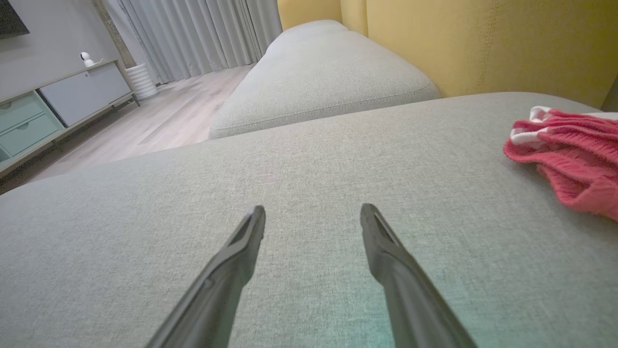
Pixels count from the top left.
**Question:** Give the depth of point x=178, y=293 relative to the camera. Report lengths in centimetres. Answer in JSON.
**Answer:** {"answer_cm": 16.2}

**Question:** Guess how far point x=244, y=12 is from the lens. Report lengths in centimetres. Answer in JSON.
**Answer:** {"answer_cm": 296.9}

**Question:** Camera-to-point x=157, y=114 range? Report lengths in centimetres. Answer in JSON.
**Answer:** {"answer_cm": 215.8}

